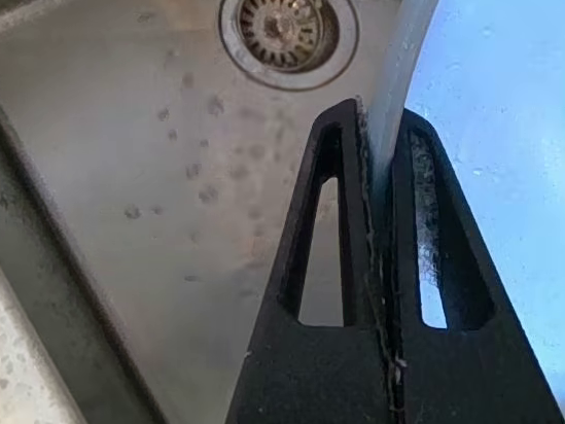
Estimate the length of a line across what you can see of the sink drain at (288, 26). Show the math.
Physical size: about 11.2 cm
Endpoints: (220, 26), (356, 26)
Size in the image = 356 - 220 = 136 px
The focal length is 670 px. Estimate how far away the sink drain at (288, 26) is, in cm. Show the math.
Depth = focal length * physical size / size in the image = 670 * 11.2 / 136 = 55.2 cm
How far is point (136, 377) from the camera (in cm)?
44.7
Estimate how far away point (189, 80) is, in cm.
51.1
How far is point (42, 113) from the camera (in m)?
0.481
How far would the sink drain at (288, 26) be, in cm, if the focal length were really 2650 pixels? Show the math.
Depth = focal length * physical size / size in the image = 2650 * 11.2 / 136 = 218.2 cm
